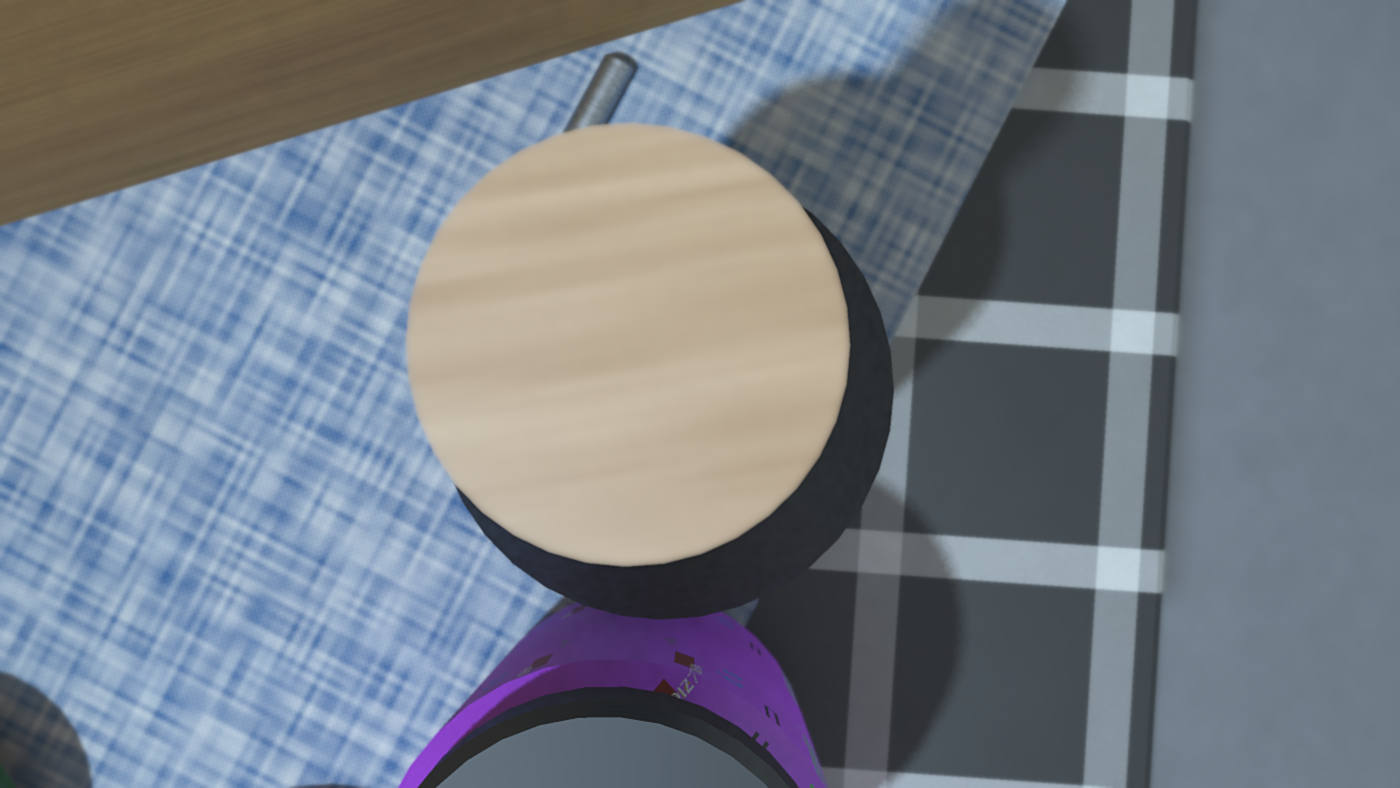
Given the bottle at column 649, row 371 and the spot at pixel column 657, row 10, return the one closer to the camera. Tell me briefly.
The bottle at column 649, row 371 is nearer.
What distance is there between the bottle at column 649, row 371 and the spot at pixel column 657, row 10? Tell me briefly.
Around 235 mm.
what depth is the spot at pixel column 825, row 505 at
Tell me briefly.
Looks like 178 mm.
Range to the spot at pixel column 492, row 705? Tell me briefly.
Its depth is about 222 mm.
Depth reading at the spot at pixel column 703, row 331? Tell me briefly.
The camera is 101 mm from the spot at pixel column 703, row 331.
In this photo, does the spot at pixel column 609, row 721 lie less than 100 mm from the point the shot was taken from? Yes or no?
no
